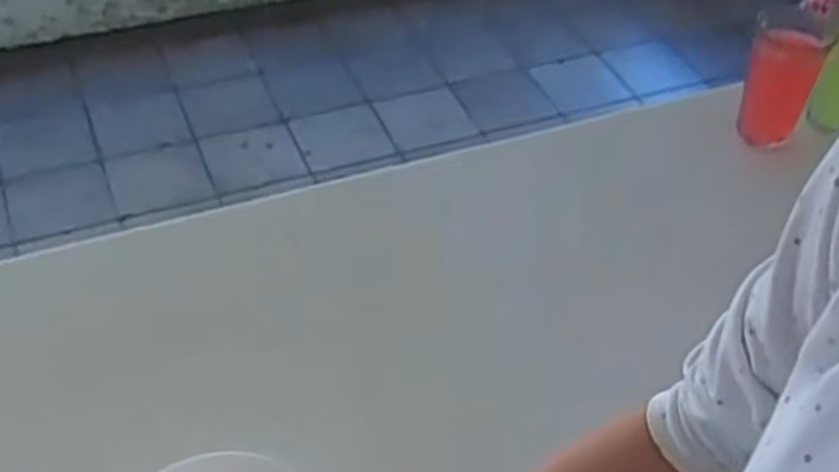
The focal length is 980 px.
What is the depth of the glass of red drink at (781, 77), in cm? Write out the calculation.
Edge pixels: (801, 6), (759, 148)
Real span ≈ 15.2 cm
Span in pixels = √((801 − 759)² + (148 − 6)²) = 148 px
Depth = focal length × real span ÷ span in pixels = 980 × 15.2 ÷ 148 = 100.6 cm
